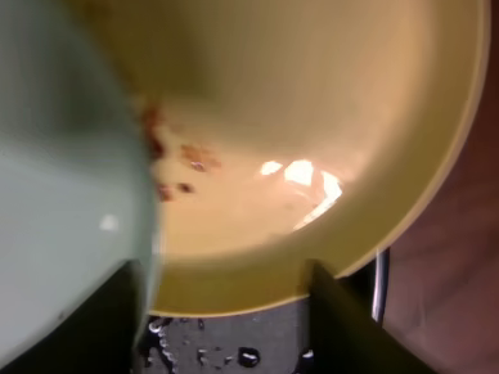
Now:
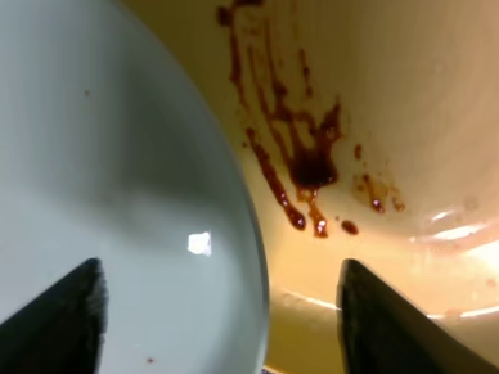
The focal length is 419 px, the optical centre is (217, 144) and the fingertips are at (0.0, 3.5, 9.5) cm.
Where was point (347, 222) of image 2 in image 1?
[183, 184]
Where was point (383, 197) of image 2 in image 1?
[200, 159]
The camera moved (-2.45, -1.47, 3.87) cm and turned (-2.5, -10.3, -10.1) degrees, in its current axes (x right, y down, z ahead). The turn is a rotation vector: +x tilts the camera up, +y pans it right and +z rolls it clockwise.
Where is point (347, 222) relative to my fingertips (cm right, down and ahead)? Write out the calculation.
Match in image 1: (183, 184)
Lens distortion: small
With the camera's turn undone = (183, 184) rotated by (2.5, 10.3, 10.1) degrees = (253, 166)
Shift in x = 253 - 347 = -94 px
Pixels from centre = 253 - 217 = 36 px
Depth = (focal length · move right - pixels from centre · move ahead) / shift = (419 · (-2.45) - 36 · 3.87) / (-94) = (-1026.55 - 139.32) / (-94) = -1165.87 / (-94) = 12.4 cm
Right of the camera = (x - centre x) · depth / focal length = (347 - 217) · 12.4 / 419 = 3.8 cm
Down from the camera = (y - centre y) · depth / focal length = (222 - 144) · 12.4 / 419 = 2.3 cm
From the fingertips = (right, down, depth) - fingertips = (3.8, 2.3, 12.4) - (0.0, 3.5, 9.5) = (3.8, -1.2, 2.9) cm
Would closing now pinch that exact spot? no
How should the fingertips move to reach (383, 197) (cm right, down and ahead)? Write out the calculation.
Match in image 1: (200, 159)
Lens distortion: small
With the camera's turn undone = (200, 159) rotated by (2.5, 10.3, 10.1) degrees = (275, 144)
Shift in x = 275 - 383 = -108 px
Pixels from centre = 275 - 217 = 58 px
Depth = (focal length · move right - pixels from centre · move ahead) / shift = (419 · (-2.45) - 58 · 3.87) / (-108) = (-1026.55 - 224.46) / (-108) = -1251.01 / (-108) = 11.6 cm
Right of the camera = (x - centre x) · depth / focal length = (383 - 217) · 11.6 / 419 = 4.6 cm
Down from the camera = (y - centre y) · depth / focal length = (197 - 144) · 11.6 / 419 = 1.5 cm
From the fingertips = (right, down, depth) - fingertips = (4.6, 1.5, 11.6) - (0.0, 3.5, 9.5) = (4.6, -2.0, 2.1) cm
Would closing now pinch that exact spot? no
